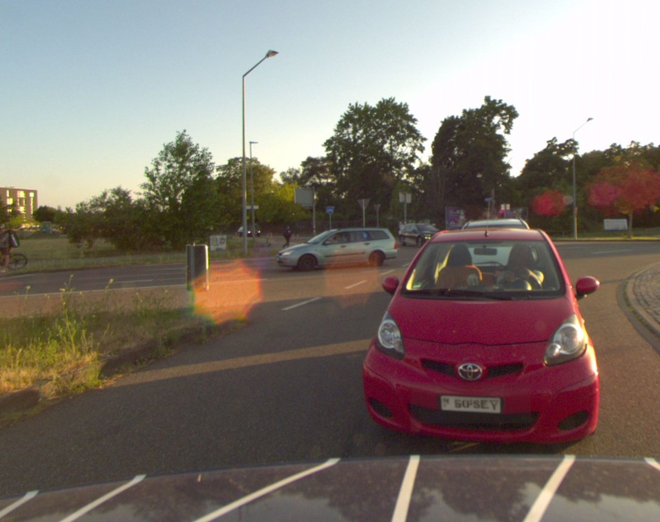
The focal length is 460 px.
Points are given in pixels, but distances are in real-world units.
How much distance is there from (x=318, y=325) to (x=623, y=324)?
482 cm

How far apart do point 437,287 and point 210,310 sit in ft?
20.5

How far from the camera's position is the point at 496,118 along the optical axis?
48.4m

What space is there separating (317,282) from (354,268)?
4454 mm

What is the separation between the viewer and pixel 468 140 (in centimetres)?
4749

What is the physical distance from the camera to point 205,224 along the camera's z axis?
106ft

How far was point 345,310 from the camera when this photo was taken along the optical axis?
29.7 feet

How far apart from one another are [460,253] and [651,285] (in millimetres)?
8190

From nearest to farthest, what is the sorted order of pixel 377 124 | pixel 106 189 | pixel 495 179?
pixel 106 189
pixel 495 179
pixel 377 124

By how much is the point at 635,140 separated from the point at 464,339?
1710 inches

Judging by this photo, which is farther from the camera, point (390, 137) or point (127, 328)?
point (390, 137)

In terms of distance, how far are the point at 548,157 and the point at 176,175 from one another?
5369 cm

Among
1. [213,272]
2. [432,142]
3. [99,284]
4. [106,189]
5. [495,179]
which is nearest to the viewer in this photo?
[99,284]

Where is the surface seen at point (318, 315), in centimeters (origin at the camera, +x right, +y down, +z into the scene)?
(-12, 99, 869)

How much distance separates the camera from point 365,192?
235ft

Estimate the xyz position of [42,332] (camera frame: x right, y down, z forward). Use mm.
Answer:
(-3612, 898, 6868)

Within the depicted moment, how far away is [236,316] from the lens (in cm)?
892

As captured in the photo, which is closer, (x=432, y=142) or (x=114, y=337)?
(x=114, y=337)

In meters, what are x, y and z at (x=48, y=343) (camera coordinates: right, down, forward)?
(-3.40, 1.00, 6.61)

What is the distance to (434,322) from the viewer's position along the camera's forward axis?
3.32 m

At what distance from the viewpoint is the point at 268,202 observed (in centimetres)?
7954

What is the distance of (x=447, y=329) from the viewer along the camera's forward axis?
3197 millimetres

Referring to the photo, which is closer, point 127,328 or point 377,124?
point 127,328
